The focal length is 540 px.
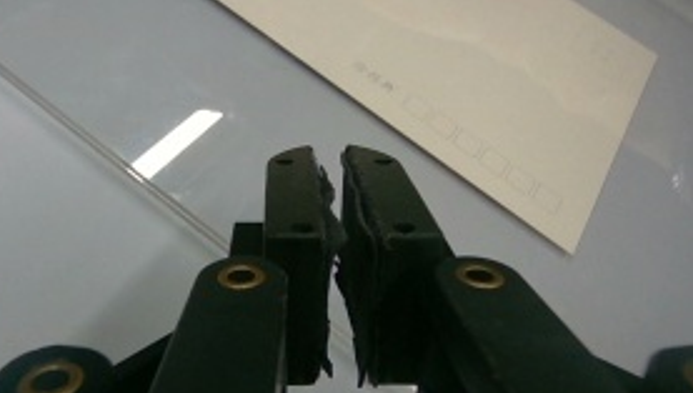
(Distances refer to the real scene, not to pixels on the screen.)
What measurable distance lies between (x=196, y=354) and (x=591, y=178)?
19.6cm

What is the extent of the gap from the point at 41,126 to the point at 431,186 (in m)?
0.128

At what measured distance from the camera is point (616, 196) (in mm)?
220

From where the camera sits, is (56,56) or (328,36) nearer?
(56,56)

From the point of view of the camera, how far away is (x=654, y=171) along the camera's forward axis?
235mm

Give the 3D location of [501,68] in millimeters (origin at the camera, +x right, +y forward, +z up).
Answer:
(65, 240, 54)

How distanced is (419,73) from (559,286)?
96 millimetres

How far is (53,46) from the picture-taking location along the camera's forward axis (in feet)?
0.559

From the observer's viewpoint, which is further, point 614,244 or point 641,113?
point 641,113

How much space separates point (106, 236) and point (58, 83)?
5.6 cm

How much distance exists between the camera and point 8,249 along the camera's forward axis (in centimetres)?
13.3

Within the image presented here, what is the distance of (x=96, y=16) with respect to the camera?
183 mm

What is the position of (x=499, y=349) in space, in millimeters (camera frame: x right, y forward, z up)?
(18, 65, -18)

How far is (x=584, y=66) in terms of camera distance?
0.259 meters

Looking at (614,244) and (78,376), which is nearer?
(78,376)

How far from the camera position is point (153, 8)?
0.194 metres

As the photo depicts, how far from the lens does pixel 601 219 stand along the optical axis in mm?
211
